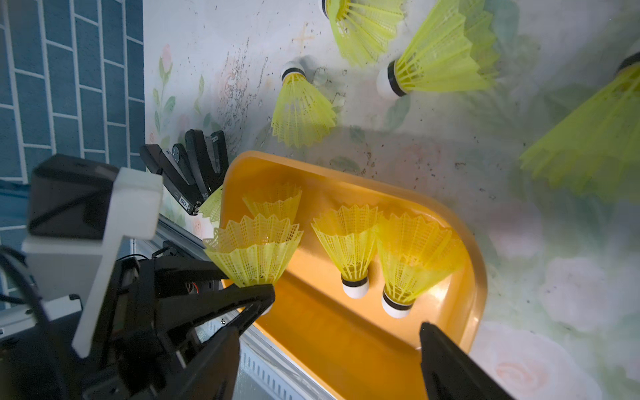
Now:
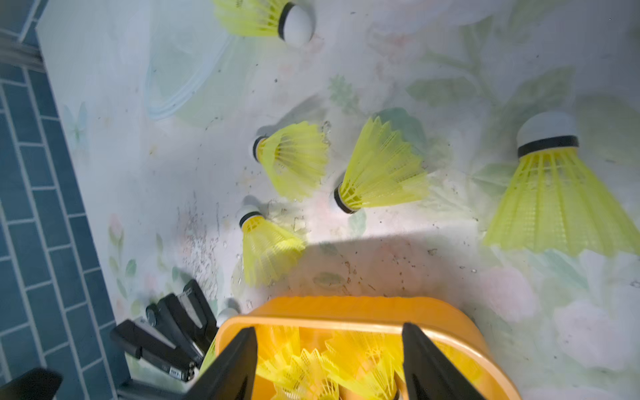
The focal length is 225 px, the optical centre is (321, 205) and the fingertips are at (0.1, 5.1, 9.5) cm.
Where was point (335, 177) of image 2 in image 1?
[394, 57]
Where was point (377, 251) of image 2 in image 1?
[404, 149]
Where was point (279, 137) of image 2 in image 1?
out of view
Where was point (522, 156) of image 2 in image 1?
[623, 69]
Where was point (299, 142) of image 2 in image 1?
[372, 3]
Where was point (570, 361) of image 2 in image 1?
[540, 309]
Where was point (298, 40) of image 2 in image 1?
out of view
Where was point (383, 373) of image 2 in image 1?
[362, 246]
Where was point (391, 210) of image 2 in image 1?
[438, 110]
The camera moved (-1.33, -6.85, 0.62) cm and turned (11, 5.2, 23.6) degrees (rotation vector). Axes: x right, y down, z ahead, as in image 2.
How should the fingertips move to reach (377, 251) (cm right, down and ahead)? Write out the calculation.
Match in image 1: (404, 149)
Lens distortion: small, but non-square pixels can throw off triangulation
Estimated depth ≈ 20.7 cm
Right of the camera ≈ 5.2 cm
Down from the camera ≈ 3.9 cm
From the fingertips = (right, down, depth) - fingertips = (5.2, 3.9, 20.7) - (0.1, 5.1, 9.5) = (5.1, -1.2, 11.2) cm
If I closed now, would that point be between the fingertips? no
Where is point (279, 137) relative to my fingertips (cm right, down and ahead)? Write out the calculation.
Match in image 1: out of view, so can't triangulate
Estimated depth ≈ 19.9 cm
Right of the camera ≈ -3.7 cm
Down from the camera ≈ -5.6 cm
From the fingertips = (right, down, depth) - fingertips = (-3.7, -5.6, 19.9) - (0.1, 5.1, 9.5) = (-3.8, -10.7, 10.4) cm
If I closed now, would that point be between the fingertips? no
